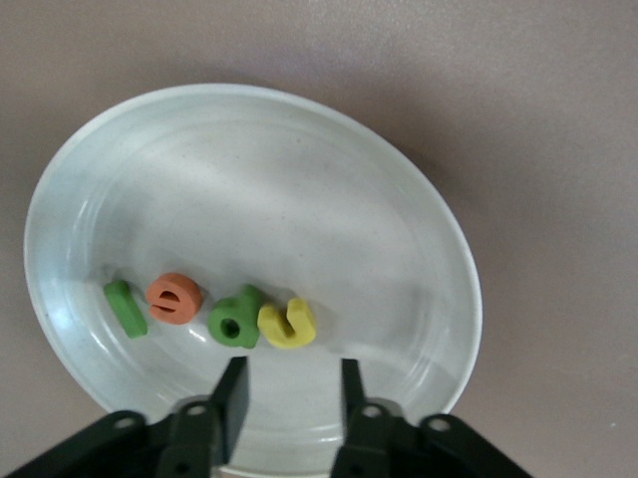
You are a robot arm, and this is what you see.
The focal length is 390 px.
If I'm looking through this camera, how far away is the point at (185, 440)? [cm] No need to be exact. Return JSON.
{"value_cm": 10}
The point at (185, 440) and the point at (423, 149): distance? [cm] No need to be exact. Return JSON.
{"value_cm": 13}
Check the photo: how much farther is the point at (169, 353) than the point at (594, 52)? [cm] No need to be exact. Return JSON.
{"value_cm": 7}
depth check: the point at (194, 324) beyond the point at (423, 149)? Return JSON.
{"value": true}
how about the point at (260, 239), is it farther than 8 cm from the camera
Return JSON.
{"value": true}
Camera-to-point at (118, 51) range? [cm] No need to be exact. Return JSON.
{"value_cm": 15}
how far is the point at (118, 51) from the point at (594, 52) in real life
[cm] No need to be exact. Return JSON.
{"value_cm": 18}
